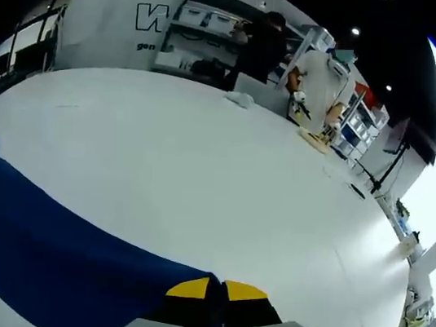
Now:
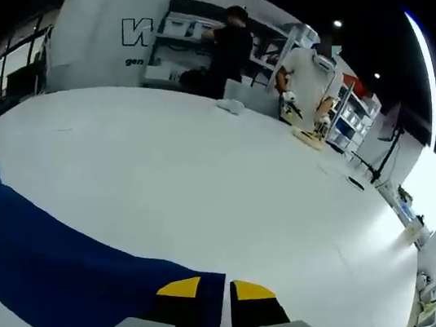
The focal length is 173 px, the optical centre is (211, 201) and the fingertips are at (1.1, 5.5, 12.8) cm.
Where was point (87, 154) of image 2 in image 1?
[92, 133]
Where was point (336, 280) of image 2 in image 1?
[331, 287]
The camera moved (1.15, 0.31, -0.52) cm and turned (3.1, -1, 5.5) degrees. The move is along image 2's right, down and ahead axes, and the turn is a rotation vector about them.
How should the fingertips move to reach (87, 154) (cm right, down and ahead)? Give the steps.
Match in image 1: (92, 133)
Lens distortion: too large to triangulate
Estimated depth ~ 20.9 cm
Right of the camera ~ -19.1 cm
Down from the camera ~ -7.3 cm
Offset = (right, down, depth) - fingertips = (-19.1, -7.3, 20.9) - (1.1, 5.5, 12.8) = (-20.2, -12.8, 8.1) cm
Between the fingers? no
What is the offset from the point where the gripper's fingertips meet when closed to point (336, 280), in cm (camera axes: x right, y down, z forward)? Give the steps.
Match in image 1: (331, 287)
Lens distortion: too large to triangulate
Estimated depth ~ 16.6 cm
Right of the camera ~ 16.5 cm
Down from the camera ~ 10.5 cm
Offset = (right, down, depth) - fingertips = (16.5, 10.5, 16.6) - (1.1, 5.5, 12.8) = (15.4, 5.0, 3.8) cm
Between the fingers? no
